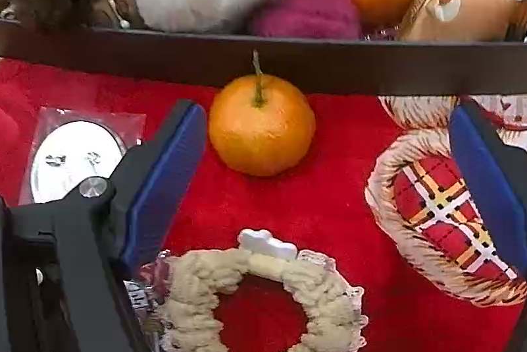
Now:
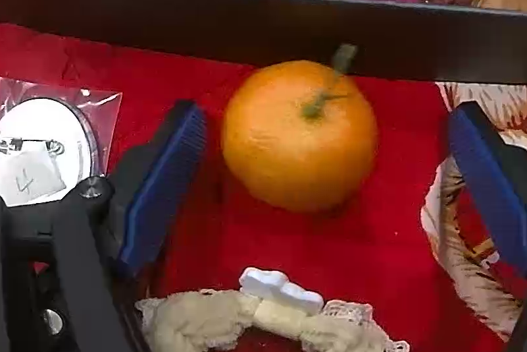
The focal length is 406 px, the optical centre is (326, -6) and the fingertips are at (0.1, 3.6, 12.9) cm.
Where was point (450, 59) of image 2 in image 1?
[388, 79]
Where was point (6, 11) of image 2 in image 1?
[47, 55]
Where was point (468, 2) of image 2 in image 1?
[397, 36]
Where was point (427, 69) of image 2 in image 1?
[371, 87]
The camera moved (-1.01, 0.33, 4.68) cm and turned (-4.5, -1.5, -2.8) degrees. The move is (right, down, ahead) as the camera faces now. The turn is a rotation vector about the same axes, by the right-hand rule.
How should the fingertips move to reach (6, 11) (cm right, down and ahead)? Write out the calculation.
Same point in image 1: (47, 55)
Lens distortion: too large to triangulate
Estimated depth: about 12.7 cm
Right of the camera: about -13.0 cm
Down from the camera: about 0.7 cm
Offset = (right, down, depth) - fingertips = (-13.0, 0.7, 12.7) - (0.1, 3.6, 12.9) = (-13.1, -2.9, -0.2) cm
Between the fingers? no
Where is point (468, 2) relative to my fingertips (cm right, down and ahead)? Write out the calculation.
Same point in image 1: (397, 36)
Lens distortion: small
Corrected for the turn = (397, 36) rotated by (4.5, 1.5, 2.8) degrees = (406, 8)
Shift in x = 406 - 468 = -62 px
Pixels from centre = 406 - 326 = 80 px
Depth = (focal length * move right - pixels from centre * move ahead) / shift = (406 * (-1.01) - 80 * 4.68) / (-62) = (-410.06 - 374.4) / (-62) = -784.46 / (-62) = 12.7 cm
Right of the camera: about 4.6 cm
Down from the camera: about 0.2 cm
Offset = (right, down, depth) - fingertips = (4.6, 0.2, 12.7) - (0.1, 3.6, 12.9) = (4.5, -3.4, -0.2) cm
Between the fingers? no
